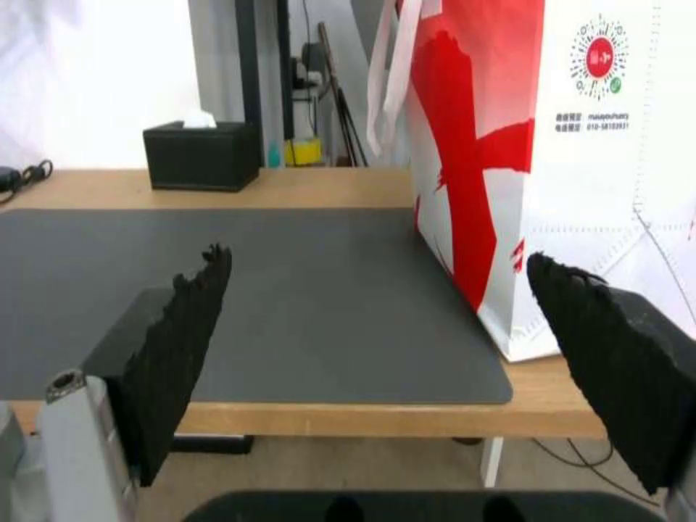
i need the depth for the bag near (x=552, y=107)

Estimated at 0.267 meters.

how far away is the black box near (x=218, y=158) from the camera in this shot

Roughly 0.714 meters from the viewpoint.

